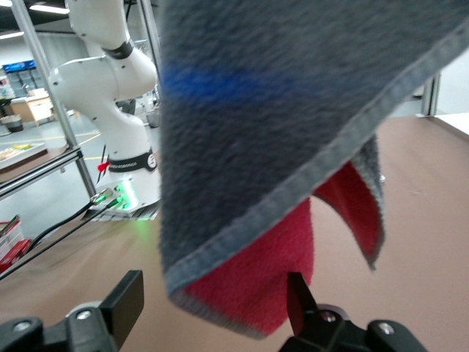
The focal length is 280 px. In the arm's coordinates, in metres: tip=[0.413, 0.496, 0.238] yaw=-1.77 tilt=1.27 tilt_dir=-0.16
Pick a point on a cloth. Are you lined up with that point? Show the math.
Cloth: pixel (293, 110)
Where the gripper would land if it went straight down: below the image
Offset right in the image ≈ 0.042 m
Offset up in the image ≈ -0.045 m (measured in the arm's xy plane; from this camera angle, the point appears above the landing spot)
Image right, in the arm's axes = (cos(yaw), sin(yaw)) = (cos(-1.77), sin(-1.77)) = (-0.198, -0.980)
Image up, in the arm's axes = (-sin(yaw), cos(yaw)) = (0.980, -0.198)
Move = offset right × image right + offset up × image up = 0.042 × (-0.198, -0.980) + (-0.045) × (0.980, -0.198) = (-0.052, -0.032) m
Target = tip + move = (0.413, 0.496) + (-0.052, -0.032) = (0.361, 0.464) m
Distance to move = √((-0.052)² + (-0.032)²) = 0.061 m
Lined up (within 0.02 m)? 0.061 ≥ 0.02, so no
